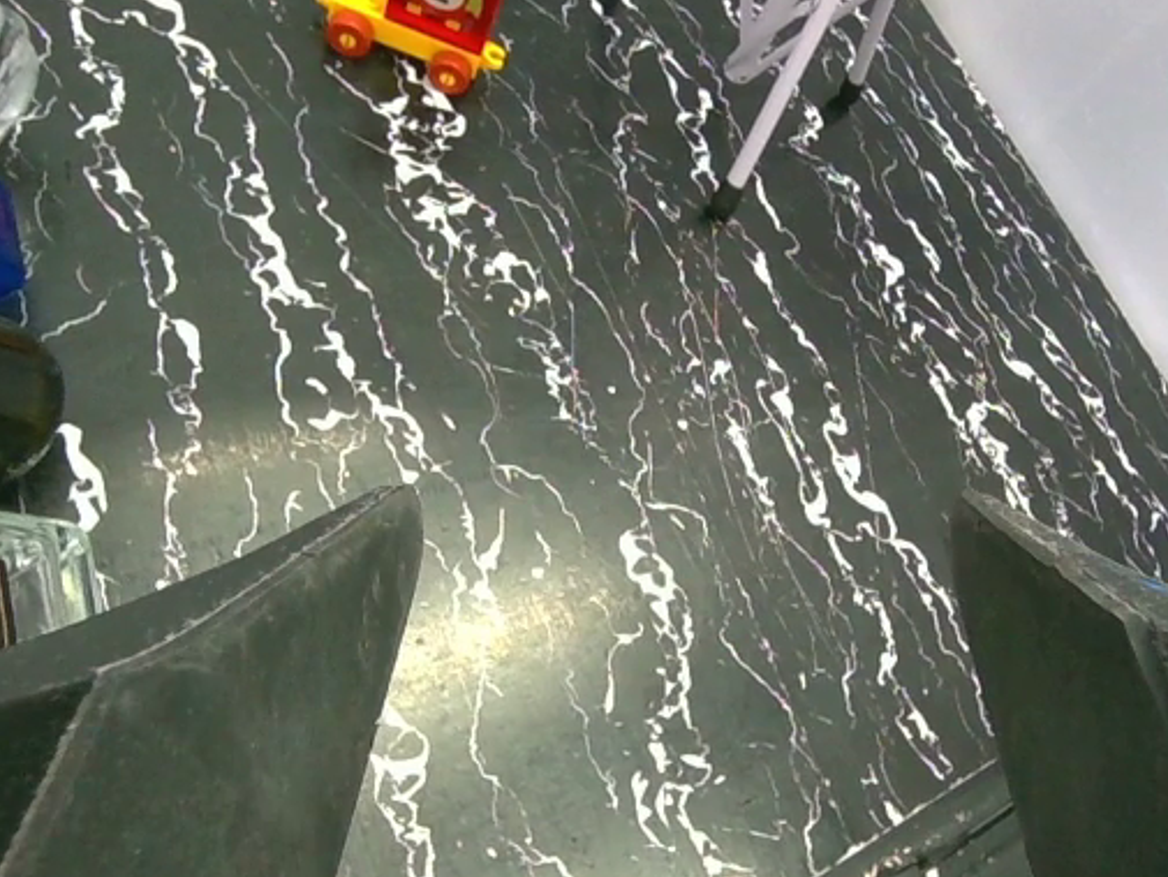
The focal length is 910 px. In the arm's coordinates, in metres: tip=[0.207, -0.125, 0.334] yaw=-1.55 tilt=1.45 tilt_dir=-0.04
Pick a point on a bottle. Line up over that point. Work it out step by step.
Bottle: pixel (35, 584)
Where the gripper would land: (361, 792)
Gap right in the image ≈ -0.134 m
Gap up in the image ≈ 0.052 m
Image right, in the arm's axes = (cos(yaw), sin(yaw)) = (cos(-1.55), sin(-1.55)) = (0.021, -1.000)
Image up, in the arm's axes = (-sin(yaw), cos(yaw)) = (1.000, 0.021)
Move = gap right × image right + gap up × image up = -0.134 × (0.021, -1.000) + 0.052 × (1.000, 0.021) = (0.049, 0.135) m
Goal = tip + move = (0.207, -0.125) + (0.049, 0.135) = (0.256, 0.010) m
Length of the move = √(0.049² + 0.135²) = 0.144 m
Lined up before the move (within 0.02 m)? 0.144 ≥ 0.02, so no
